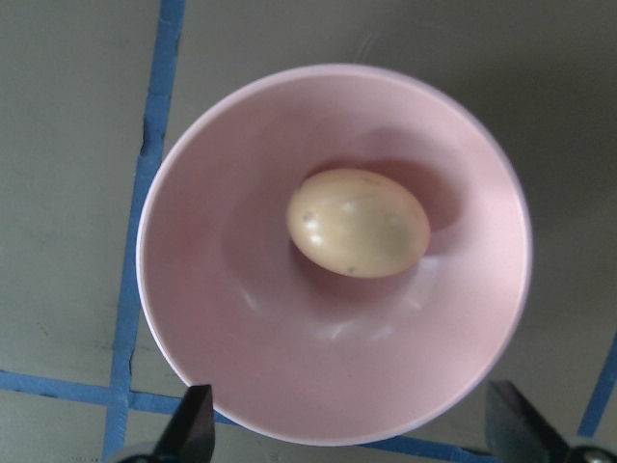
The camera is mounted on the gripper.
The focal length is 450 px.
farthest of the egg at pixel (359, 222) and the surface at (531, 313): the surface at (531, 313)
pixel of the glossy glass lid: not in frame
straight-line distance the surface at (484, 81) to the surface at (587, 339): 5 inches
